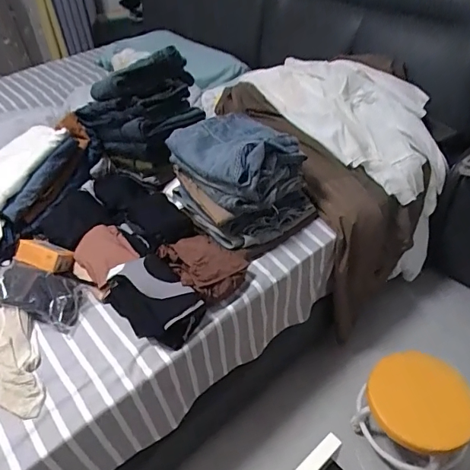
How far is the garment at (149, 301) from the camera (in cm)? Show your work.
Edges: (115, 267), (189, 337)
Actual span ≈ 22.1 cm
Apparent span = √((189 - 115)² + (337 - 267)²) = 102 px
Focal length ≈ 420 px
Depth = focal length · actual span / apparent span = 420 · 22.1 / 102 = 91.0 cm
